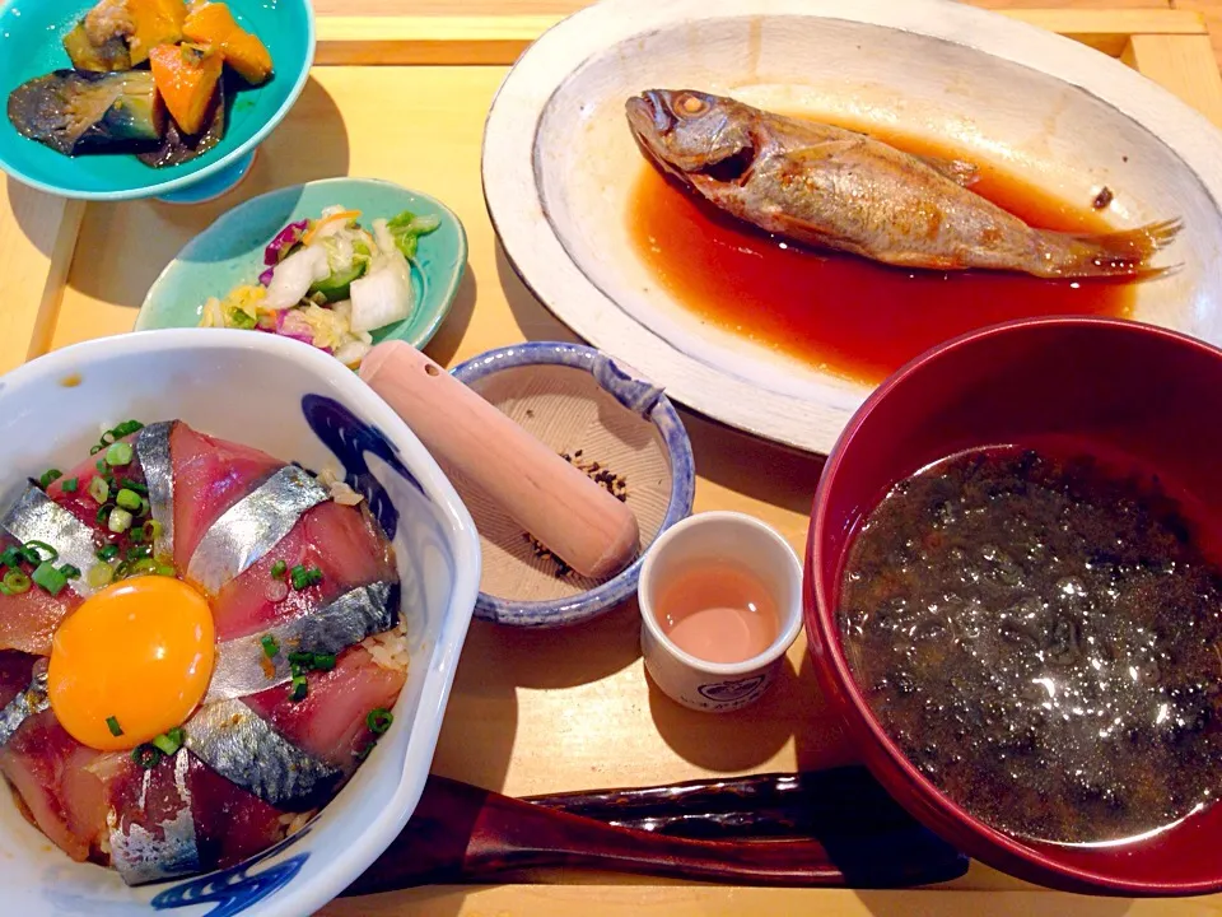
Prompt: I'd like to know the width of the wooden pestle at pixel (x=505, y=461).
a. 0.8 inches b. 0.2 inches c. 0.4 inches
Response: a

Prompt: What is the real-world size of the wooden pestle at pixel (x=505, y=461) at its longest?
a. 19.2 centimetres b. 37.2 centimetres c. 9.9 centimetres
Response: c

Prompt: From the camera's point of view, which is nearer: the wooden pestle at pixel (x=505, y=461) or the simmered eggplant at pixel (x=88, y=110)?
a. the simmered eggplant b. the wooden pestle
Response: b

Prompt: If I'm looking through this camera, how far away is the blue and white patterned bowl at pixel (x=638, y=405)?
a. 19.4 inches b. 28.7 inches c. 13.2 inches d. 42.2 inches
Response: c

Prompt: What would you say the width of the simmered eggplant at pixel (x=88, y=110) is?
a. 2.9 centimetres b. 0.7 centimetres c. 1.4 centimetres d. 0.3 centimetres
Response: a

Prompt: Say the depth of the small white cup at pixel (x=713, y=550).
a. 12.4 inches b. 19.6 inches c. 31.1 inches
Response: a

